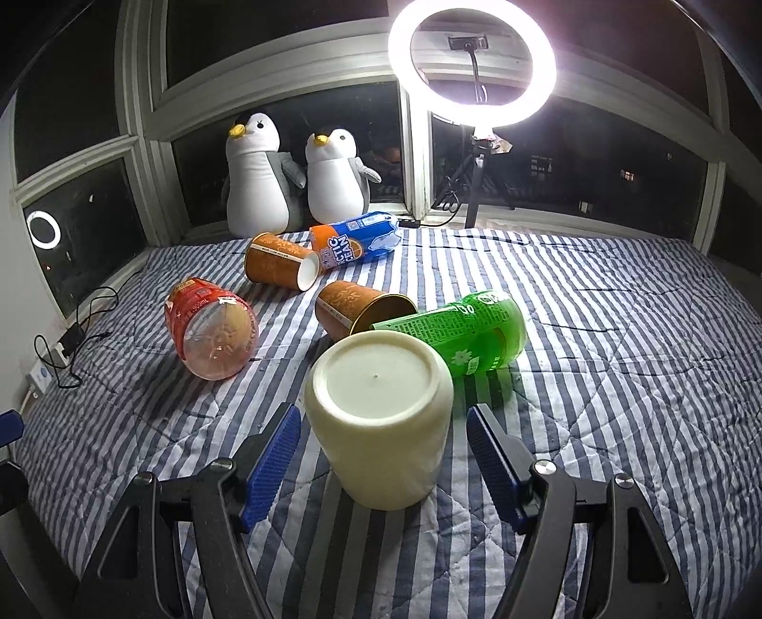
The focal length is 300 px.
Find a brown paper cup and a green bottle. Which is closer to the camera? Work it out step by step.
Brown paper cup: at (276, 261), depth ~ 35.7 cm
Green bottle: at (477, 334), depth ~ 21.7 cm
Compare the depths: 21.7 < 35.7
Answer: green bottle
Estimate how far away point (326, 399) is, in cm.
12.7
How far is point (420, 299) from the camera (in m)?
0.35
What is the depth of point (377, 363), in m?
0.14
